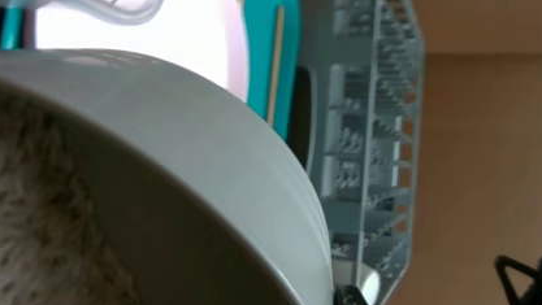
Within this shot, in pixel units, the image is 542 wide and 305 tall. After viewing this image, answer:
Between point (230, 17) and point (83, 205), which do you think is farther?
point (230, 17)

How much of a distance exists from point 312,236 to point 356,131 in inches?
15.54

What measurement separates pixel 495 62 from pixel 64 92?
3.808 feet

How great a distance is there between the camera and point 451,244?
3.408 feet

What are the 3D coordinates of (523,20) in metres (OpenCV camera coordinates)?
(0.529, -0.280, 0.821)

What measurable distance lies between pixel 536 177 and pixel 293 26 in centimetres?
82.9

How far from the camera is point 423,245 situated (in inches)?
42.10

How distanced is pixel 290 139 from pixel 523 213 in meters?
0.777

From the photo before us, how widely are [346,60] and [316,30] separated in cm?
5.1

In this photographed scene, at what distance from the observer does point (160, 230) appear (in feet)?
0.414

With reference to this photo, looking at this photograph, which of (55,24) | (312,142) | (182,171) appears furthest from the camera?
(312,142)

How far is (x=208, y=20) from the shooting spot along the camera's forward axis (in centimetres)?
33.3

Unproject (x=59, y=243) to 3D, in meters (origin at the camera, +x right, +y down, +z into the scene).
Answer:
(-0.060, 0.026, 0.129)

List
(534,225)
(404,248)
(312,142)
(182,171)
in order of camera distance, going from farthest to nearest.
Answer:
(534,225) → (404,248) → (312,142) → (182,171)

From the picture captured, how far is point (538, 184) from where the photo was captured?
0.963m

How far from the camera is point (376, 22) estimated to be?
0.462m

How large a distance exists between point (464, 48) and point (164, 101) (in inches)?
43.22

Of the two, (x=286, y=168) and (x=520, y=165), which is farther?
(x=520, y=165)

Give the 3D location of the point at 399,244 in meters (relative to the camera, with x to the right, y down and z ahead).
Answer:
(0.262, 0.188, 0.835)

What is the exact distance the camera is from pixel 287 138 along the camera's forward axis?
514 millimetres

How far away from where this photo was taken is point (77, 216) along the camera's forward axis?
0.130 meters

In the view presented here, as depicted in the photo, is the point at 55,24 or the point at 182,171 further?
the point at 55,24

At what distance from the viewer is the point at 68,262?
13.1 cm
